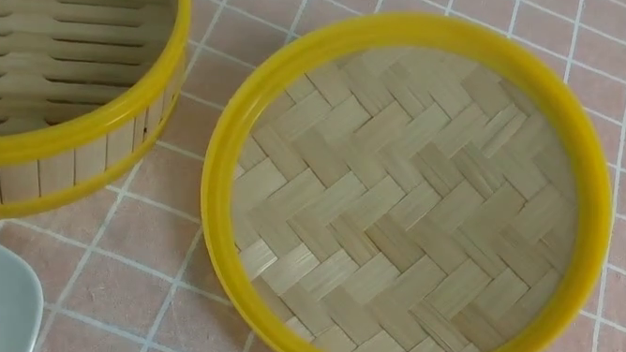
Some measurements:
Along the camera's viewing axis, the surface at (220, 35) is 563 millimetres out.
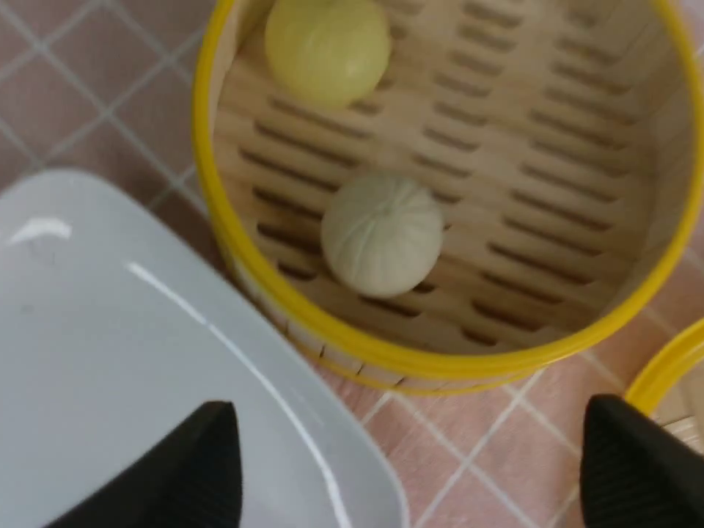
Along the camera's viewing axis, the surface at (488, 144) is 328 millimetres out.
